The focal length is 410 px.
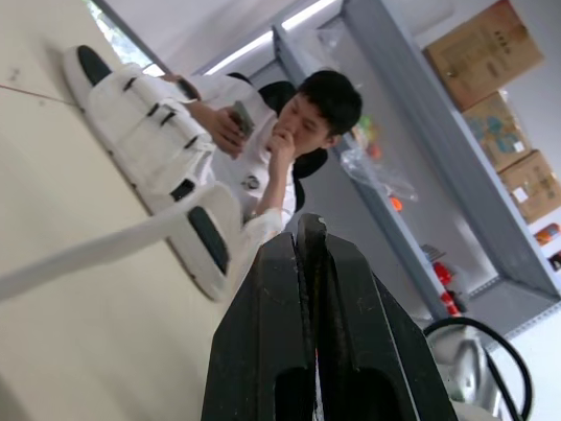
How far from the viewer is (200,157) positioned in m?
0.356

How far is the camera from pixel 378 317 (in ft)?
0.220

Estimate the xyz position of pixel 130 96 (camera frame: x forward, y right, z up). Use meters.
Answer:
(0.326, -0.122, 0.092)

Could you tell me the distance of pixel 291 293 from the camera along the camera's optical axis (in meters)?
0.070

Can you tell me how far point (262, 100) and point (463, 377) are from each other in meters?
1.019

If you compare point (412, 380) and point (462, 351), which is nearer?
point (412, 380)

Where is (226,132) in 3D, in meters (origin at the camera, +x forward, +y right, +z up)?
(0.921, -0.123, 0.176)

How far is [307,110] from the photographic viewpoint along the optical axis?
1.020m

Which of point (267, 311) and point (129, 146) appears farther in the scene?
point (129, 146)

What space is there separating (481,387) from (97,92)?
34.2cm

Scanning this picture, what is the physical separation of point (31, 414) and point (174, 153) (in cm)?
24.5

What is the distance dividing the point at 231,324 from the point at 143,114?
29.9 centimetres

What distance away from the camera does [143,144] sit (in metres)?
0.332

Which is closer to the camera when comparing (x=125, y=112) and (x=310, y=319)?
(x=310, y=319)

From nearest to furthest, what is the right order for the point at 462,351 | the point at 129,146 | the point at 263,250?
1. the point at 263,250
2. the point at 462,351
3. the point at 129,146

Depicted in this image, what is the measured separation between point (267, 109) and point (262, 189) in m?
0.241

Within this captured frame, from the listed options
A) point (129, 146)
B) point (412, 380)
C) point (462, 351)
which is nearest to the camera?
point (412, 380)

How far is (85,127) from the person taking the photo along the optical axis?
0.307 metres

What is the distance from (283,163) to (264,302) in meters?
0.937

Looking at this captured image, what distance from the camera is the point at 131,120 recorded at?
0.328 m

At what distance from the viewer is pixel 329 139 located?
107.1cm

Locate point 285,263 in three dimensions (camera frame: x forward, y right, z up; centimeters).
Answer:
(7.7, 0.1, -1.0)

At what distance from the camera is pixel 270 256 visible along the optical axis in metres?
0.079
